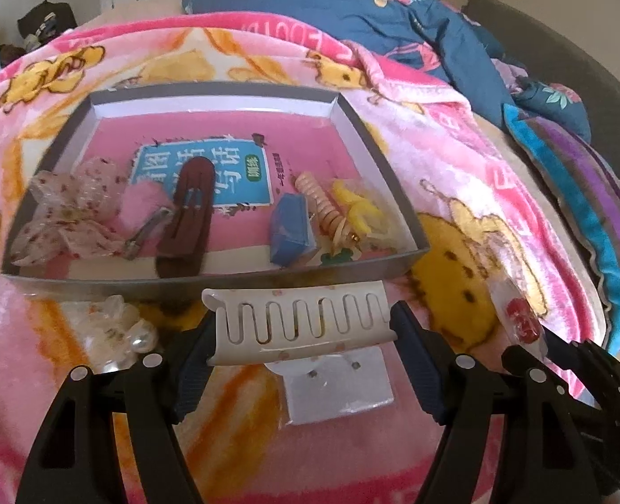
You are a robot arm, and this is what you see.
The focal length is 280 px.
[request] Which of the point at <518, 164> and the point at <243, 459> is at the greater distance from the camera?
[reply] That's the point at <518, 164>.
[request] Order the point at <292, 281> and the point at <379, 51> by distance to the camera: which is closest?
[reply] The point at <292, 281>, by the look of it.
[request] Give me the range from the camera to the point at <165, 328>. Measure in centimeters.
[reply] Close to 14.5 cm.
